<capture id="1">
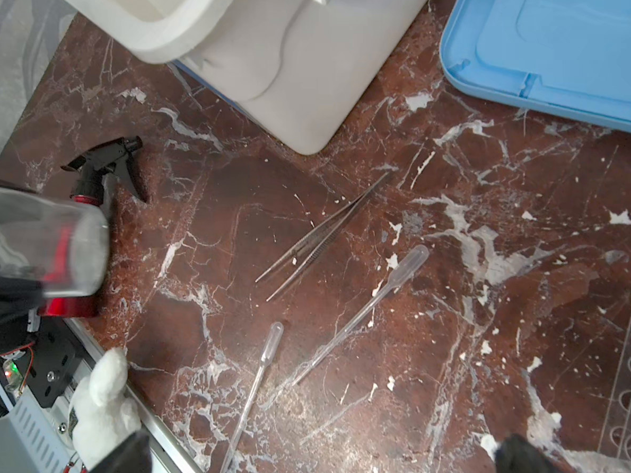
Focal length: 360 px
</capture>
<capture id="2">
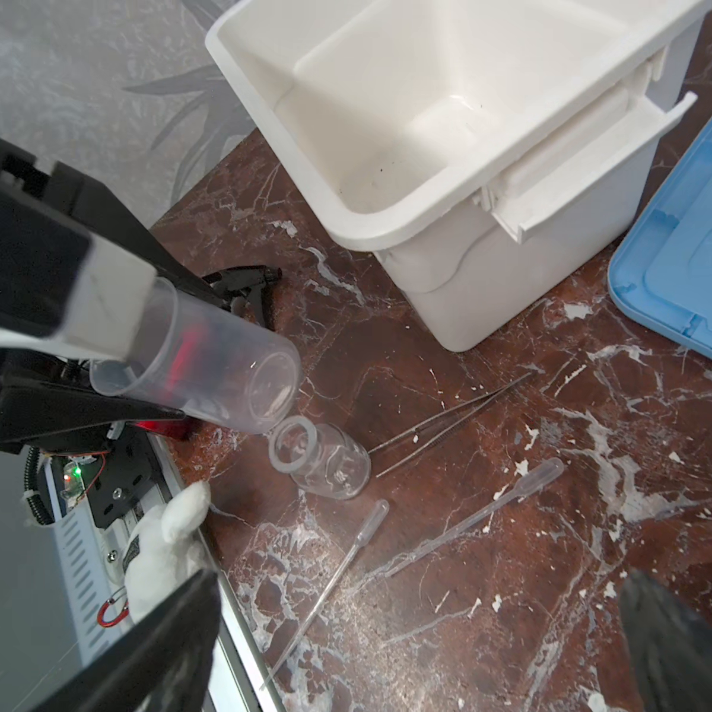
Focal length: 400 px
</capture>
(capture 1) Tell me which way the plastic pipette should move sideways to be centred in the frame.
Left
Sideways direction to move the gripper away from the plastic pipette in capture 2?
Left
